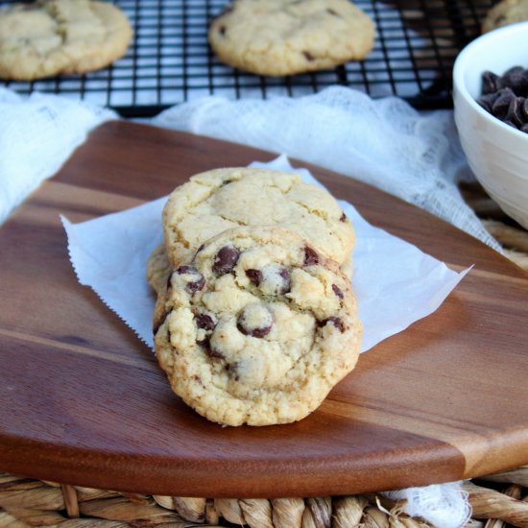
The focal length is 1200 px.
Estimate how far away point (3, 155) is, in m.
0.53
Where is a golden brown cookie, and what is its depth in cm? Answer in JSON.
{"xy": [258, 328], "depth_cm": 40.8}
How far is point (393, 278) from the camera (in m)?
0.47
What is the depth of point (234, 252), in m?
0.42
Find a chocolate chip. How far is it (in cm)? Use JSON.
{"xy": [254, 321], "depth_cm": 40.9}
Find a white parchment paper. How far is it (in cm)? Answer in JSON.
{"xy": [373, 282], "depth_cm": 46.6}
